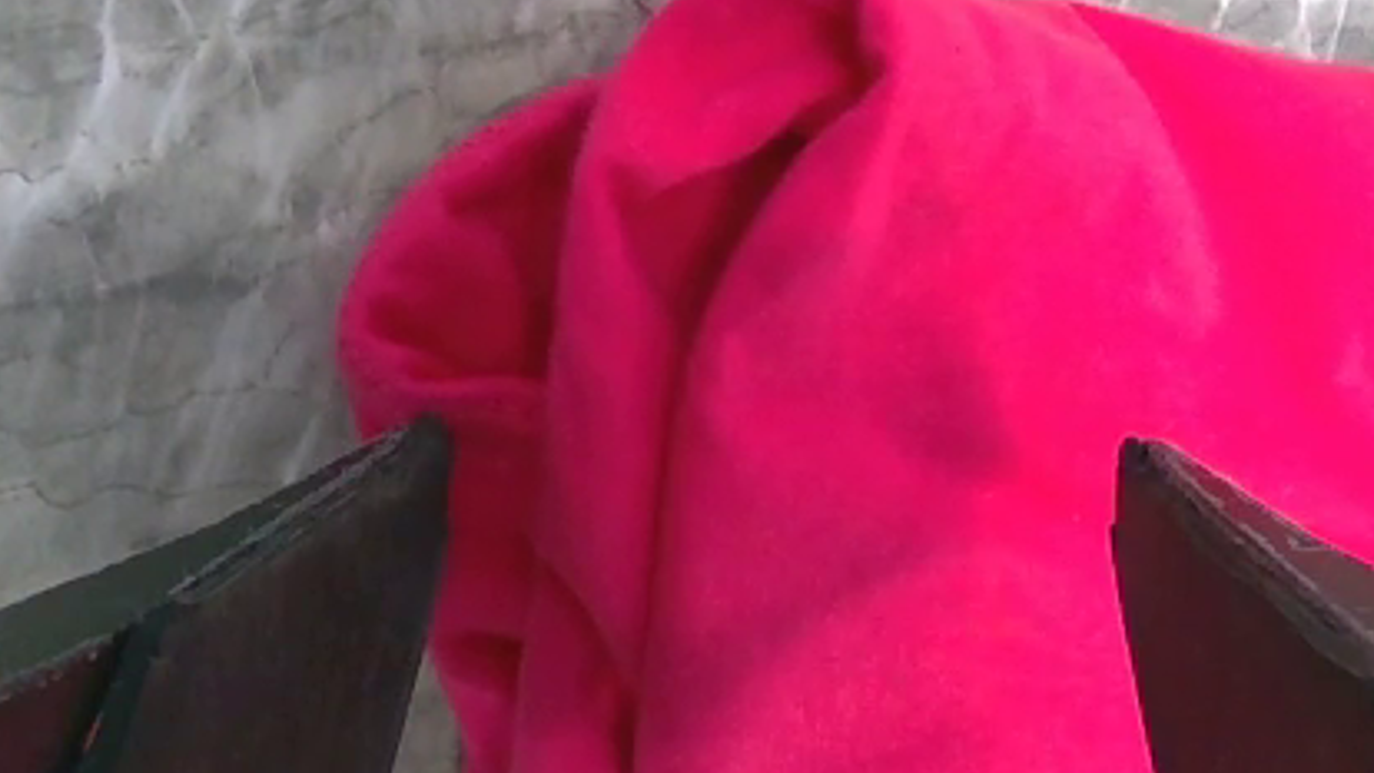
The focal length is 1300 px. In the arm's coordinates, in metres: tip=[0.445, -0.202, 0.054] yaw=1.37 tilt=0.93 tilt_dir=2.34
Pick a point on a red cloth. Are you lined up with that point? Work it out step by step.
Red cloth: at (791, 323)
Where the gripper would land if lowered straight down: (744, 448)
Offset right in the picture ≈ 0.006 m
Offset up in the picture ≈ 0.015 m
Picture right, in the arm's axes = (cos(yaw), sin(yaw)) = (cos(1.37), sin(1.37)) = (0.199, 0.980)
Picture up, in the arm's axes = (-sin(yaw), cos(yaw)) = (-0.980, 0.199)
Move = offset right · picture right + offset up · picture up = 0.006 · (0.199, 0.980) + 0.015 · (-0.980, 0.199) = (-0.014, 0.009) m
Goal = tip + move = (0.445, -0.202) + (-0.014, 0.009) = (0.431, -0.193) m
Distance to move = √((-0.014)² + 0.009²) = 0.017 m
Lined up (within 0.02 m)? 0.017 < 0.02, so yes
